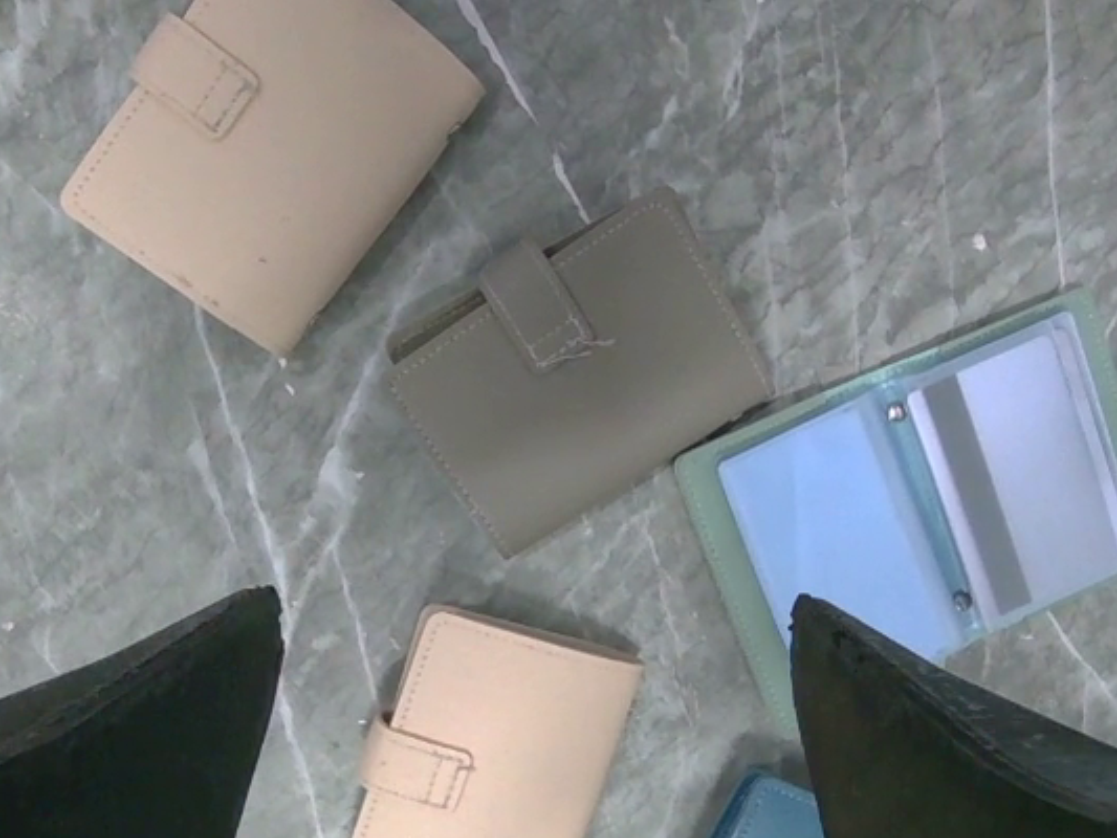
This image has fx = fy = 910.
1. I'm about to grab the grey-brown wallet at (587, 363). How wide is it (inches)? Round it.
4 inches.
2. Now find how far the card holder at (489, 755) is from the grey-brown wallet at (587, 363). Answer in inches. Round it.
5 inches.
